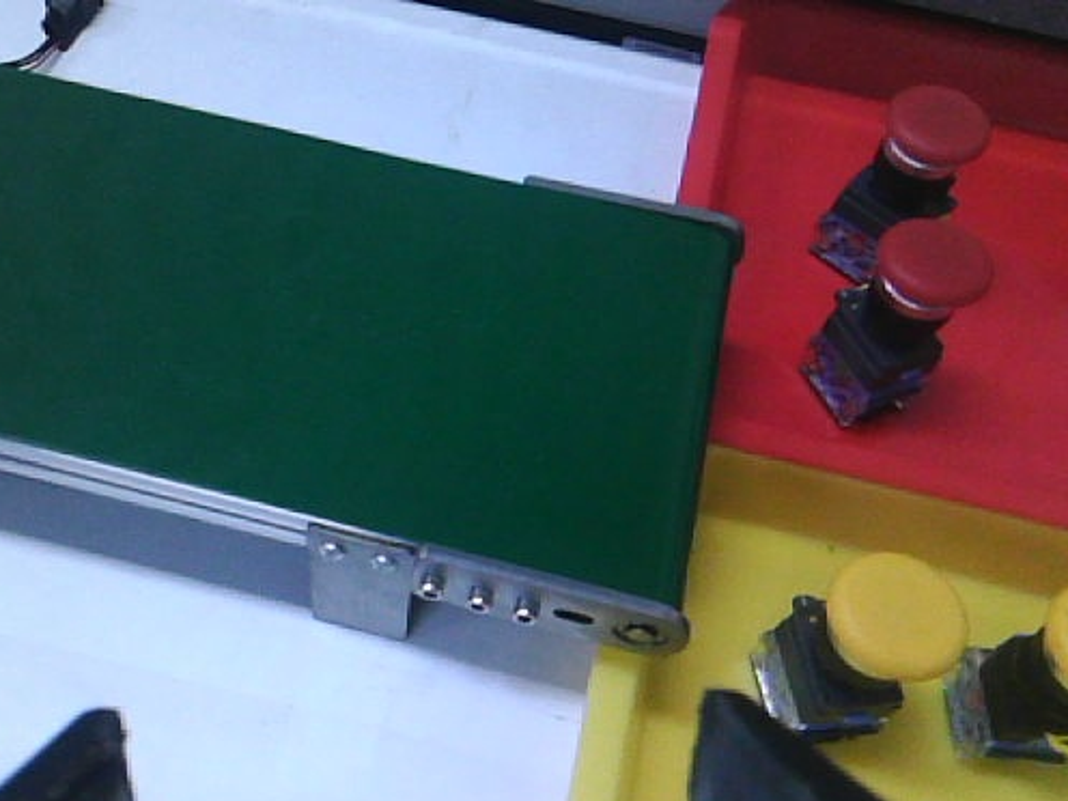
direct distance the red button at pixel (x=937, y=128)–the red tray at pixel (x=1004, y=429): 0.118 m.
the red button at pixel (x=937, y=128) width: 0.036 m.
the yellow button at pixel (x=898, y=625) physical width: 0.038 m.
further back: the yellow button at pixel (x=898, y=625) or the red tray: The red tray.
